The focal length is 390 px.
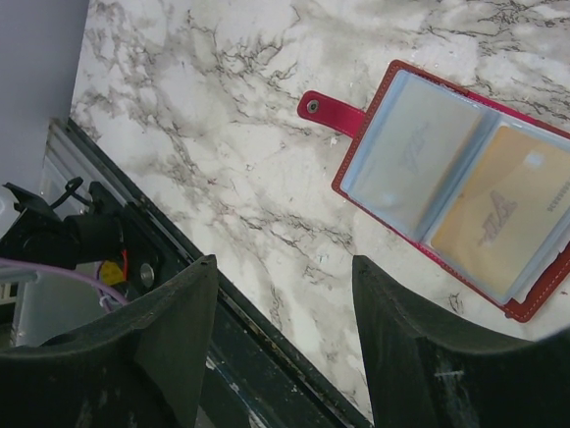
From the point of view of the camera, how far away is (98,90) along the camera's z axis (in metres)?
0.556

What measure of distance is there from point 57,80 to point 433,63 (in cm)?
62.5

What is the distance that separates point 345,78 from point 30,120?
592 millimetres

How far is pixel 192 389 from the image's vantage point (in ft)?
0.374

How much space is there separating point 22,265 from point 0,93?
1.109 ft

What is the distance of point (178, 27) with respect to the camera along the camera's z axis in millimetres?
427

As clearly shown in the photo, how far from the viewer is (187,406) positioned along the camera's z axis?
0.356 ft

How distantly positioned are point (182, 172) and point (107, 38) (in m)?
0.252

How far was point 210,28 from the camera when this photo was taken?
392 mm

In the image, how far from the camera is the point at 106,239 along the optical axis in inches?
19.44

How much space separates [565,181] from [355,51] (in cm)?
16.8

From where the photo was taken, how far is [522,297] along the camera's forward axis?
0.214 meters

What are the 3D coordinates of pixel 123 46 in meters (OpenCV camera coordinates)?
(-0.211, -0.219, 0.505)

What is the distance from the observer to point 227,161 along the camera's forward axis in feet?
1.272

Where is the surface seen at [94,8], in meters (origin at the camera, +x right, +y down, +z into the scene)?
(-0.271, -0.292, 0.550)

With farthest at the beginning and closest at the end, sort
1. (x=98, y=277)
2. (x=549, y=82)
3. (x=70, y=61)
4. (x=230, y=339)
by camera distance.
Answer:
(x=70, y=61), (x=98, y=277), (x=230, y=339), (x=549, y=82)

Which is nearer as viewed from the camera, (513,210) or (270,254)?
(513,210)

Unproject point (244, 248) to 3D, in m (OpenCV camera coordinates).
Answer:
(-0.039, 0.034, 0.378)

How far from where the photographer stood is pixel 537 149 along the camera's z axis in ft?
0.669

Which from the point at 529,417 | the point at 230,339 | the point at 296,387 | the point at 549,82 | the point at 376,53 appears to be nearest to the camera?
the point at 529,417

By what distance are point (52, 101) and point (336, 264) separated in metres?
0.598

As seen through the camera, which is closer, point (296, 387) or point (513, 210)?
point (513, 210)

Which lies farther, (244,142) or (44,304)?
(44,304)
